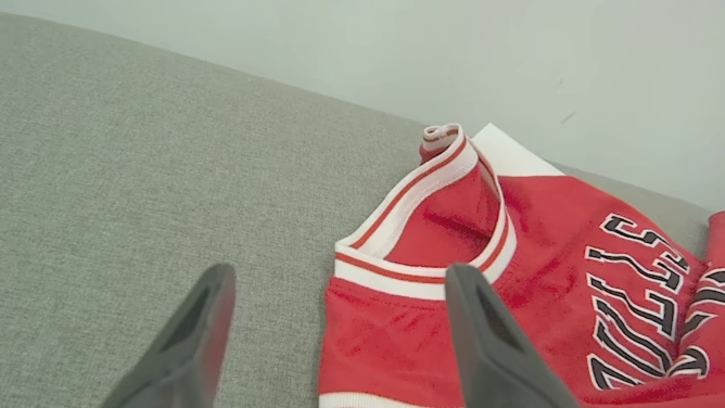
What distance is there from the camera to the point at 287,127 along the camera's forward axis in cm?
36.2

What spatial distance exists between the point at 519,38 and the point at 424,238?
1.272ft

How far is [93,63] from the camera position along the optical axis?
360 millimetres

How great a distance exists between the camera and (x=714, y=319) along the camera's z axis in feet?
0.930

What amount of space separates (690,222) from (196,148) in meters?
0.418

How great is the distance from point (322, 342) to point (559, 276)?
140mm

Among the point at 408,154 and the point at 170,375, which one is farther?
the point at 408,154

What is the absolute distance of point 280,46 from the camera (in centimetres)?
58.6

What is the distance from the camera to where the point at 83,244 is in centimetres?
22.2

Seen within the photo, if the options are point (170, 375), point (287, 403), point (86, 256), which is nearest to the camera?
point (170, 375)

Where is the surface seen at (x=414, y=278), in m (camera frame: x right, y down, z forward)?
(0.023, 0.034, 0.244)

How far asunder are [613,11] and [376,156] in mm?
382

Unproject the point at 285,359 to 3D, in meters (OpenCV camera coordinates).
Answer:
(-0.031, 0.063, 0.210)

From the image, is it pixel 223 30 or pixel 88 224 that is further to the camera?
pixel 223 30

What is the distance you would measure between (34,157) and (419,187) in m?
0.202

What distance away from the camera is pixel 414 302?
0.238m

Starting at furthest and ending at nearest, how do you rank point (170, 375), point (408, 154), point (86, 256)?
point (408, 154) → point (86, 256) → point (170, 375)

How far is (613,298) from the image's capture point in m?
0.283

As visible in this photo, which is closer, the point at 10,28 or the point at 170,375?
the point at 170,375

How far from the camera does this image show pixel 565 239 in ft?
0.999

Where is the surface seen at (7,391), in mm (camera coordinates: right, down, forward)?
(-120, 63, 168)

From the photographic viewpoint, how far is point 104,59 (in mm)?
372
